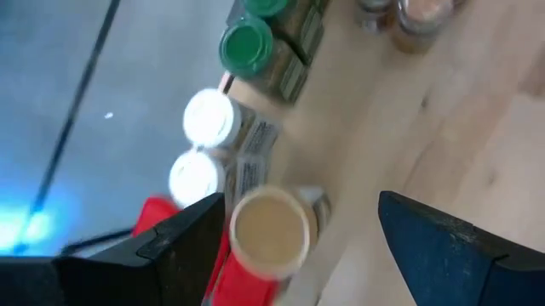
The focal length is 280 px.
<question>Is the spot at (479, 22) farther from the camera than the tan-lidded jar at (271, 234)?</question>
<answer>yes</answer>
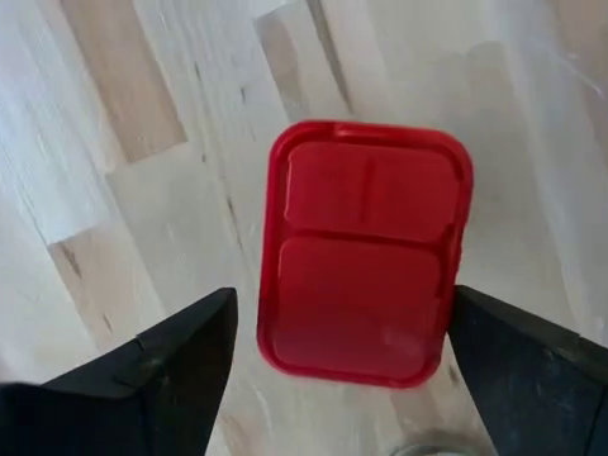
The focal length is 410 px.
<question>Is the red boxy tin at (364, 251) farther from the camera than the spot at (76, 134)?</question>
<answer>no</answer>
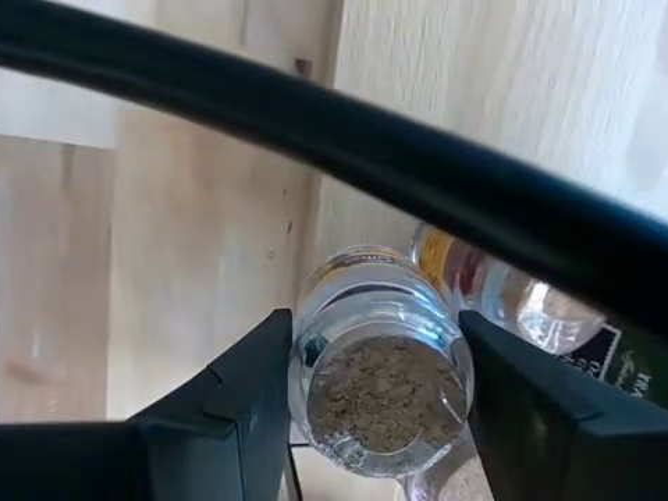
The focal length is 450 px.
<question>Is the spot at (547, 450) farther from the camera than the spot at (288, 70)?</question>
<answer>no</answer>
